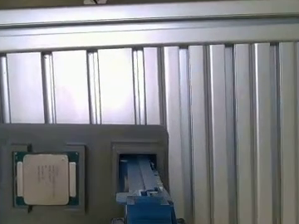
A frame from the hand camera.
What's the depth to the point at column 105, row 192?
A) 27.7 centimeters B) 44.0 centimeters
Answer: A)
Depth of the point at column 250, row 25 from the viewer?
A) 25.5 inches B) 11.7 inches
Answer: B)
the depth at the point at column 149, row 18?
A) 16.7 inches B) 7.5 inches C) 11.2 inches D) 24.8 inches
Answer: C)
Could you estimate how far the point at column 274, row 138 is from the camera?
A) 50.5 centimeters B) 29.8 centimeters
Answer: B)
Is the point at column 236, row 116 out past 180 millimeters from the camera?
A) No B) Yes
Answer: B)
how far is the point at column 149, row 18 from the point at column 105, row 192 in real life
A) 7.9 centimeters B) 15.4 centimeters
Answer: B)
